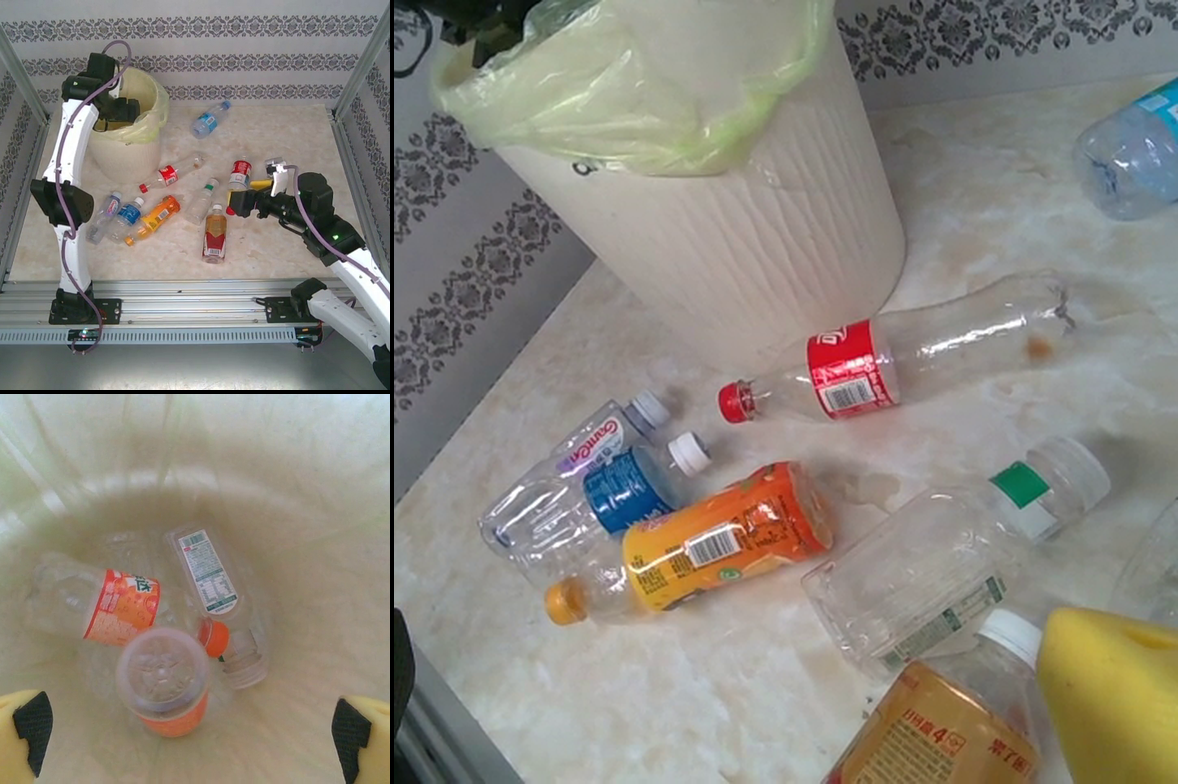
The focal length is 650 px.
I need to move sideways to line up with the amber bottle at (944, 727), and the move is 92 millimeters right.
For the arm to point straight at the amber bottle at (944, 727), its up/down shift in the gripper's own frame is 165 millimeters down.
